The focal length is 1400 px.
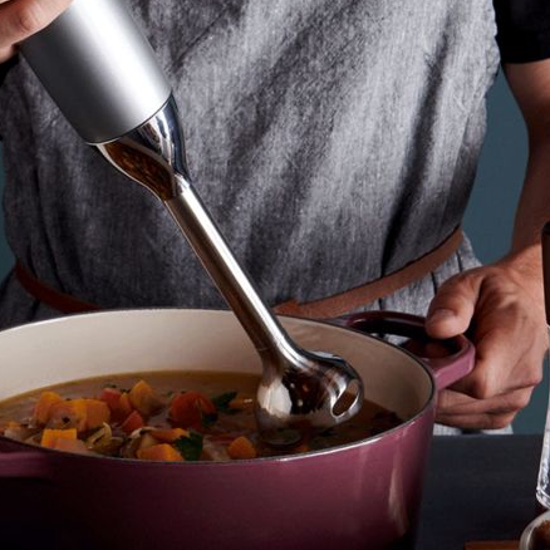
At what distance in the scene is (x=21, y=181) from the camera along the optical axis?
4.76 feet

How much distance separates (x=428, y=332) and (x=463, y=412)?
19 cm

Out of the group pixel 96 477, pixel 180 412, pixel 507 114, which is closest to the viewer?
pixel 96 477

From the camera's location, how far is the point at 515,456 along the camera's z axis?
1.19 m

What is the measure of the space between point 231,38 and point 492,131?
1.17 meters

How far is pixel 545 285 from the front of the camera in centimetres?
91

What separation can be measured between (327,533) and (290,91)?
2.17 feet

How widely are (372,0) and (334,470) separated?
0.71 meters

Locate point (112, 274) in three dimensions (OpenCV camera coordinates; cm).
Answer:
(-17, 0, 143)

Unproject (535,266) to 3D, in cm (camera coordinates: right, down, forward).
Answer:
(23, -1, 123)

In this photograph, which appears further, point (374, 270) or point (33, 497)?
point (374, 270)

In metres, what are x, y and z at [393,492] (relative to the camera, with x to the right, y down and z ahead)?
(0.07, 0.13, 0.85)

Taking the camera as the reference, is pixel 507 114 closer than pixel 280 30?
No

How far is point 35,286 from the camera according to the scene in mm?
1453

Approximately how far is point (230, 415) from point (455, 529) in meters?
0.19

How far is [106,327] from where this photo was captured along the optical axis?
3.57ft

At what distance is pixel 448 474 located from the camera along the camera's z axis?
3.78 feet

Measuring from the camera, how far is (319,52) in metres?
1.40

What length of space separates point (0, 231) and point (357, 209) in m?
1.15

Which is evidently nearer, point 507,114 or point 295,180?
point 295,180

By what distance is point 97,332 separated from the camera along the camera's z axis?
3.56 feet

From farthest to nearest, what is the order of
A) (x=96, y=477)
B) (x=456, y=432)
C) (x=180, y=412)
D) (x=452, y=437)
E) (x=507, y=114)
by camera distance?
1. (x=507, y=114)
2. (x=456, y=432)
3. (x=452, y=437)
4. (x=180, y=412)
5. (x=96, y=477)

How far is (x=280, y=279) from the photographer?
1.44 m
